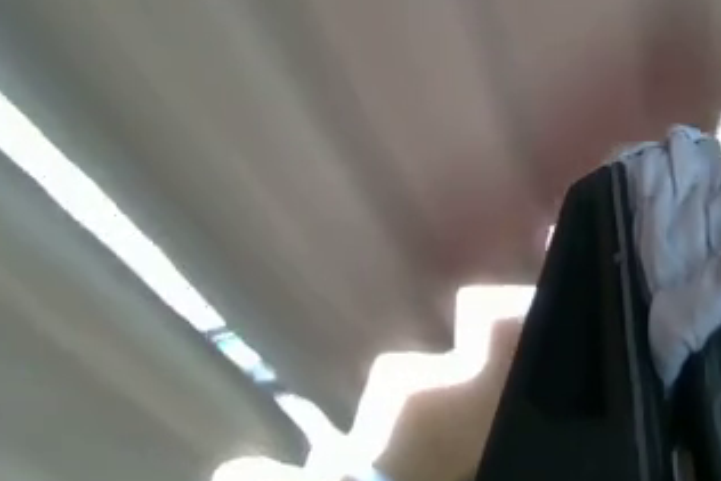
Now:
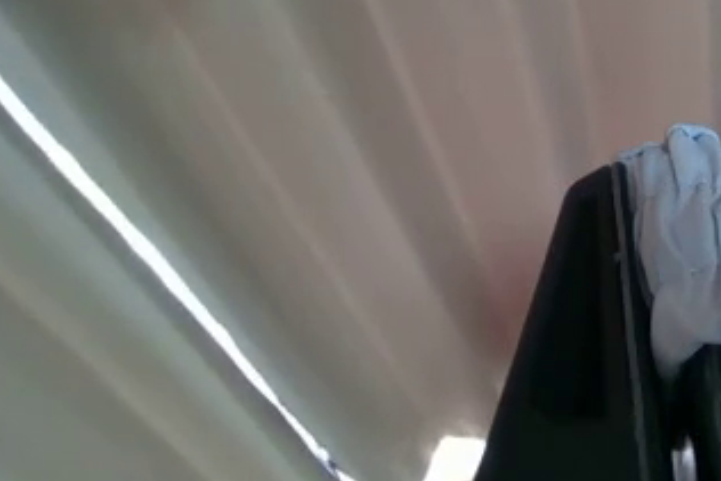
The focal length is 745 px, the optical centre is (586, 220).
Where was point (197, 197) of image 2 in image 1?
[99, 113]
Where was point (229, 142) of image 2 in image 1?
[128, 53]
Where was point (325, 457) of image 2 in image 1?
[265, 380]
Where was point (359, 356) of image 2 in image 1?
[290, 274]
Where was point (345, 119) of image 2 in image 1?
[251, 25]
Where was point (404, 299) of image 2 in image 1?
[331, 213]
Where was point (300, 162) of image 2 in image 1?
[207, 73]
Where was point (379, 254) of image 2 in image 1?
[301, 167]
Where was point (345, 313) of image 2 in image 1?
[271, 231]
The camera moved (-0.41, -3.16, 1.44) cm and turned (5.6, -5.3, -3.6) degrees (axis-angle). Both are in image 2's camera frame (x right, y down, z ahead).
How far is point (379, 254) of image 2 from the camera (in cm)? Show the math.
Same point in image 1: (301, 167)
Lens distortion: small
Without the rotation = (301, 167) rotated by (-5.6, 5.3, 3.6) degrees = (380, 225)
Disparity in y = 225 − 254 = -29 px
Pixels from centre = 225 − 220 = 5 px
Depth = (focal length × move down − pixels from centre × move ahead) / disparity = (745 × (-3.16) − 5 × 1.44) / (-29) = (-2354.2 − 7.2) / (-29) = -2361.4 / (-29) = 81.4 cm
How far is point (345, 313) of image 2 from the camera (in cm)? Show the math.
Same point in image 1: (271, 231)
Lens distortion: small
Without the rotation = (271, 231) rotated by (-5.6, 5.3, 3.6) degrees = (346, 285)
Disparity in y = 285 − 313 = -28 px
Pixels from centre = 285 − 220 = 65 px
Depth = (focal length × move down − pixels from centre × move ahead) / disparity = (745 × (-3.16) − 65 × 1.44) / (-28) = (-2354.2 − 93.6) / (-28) = -2447.8 / (-28) = 87.4 cm
